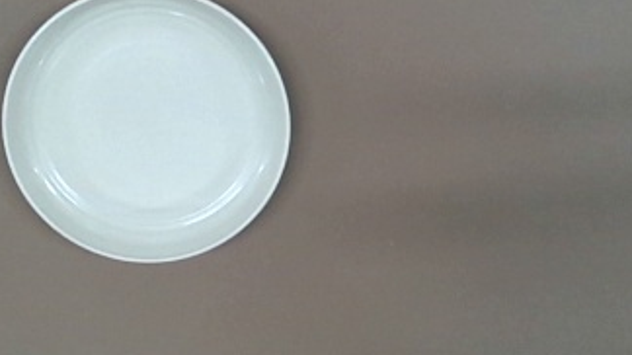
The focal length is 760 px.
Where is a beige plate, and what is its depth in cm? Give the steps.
Position in the image: (147, 123)
Edge pixels: (0, 124), (291, 124)
Size in pixels = 291 − 0 = 291 px
True size ≈ 20.0 cm
Distance from the camera = focal length × true size / size in pixels = 760 × 20.0 / 291 = 52.2 cm
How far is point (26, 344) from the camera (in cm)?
58.8
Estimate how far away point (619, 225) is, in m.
0.58
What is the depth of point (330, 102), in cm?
55.0
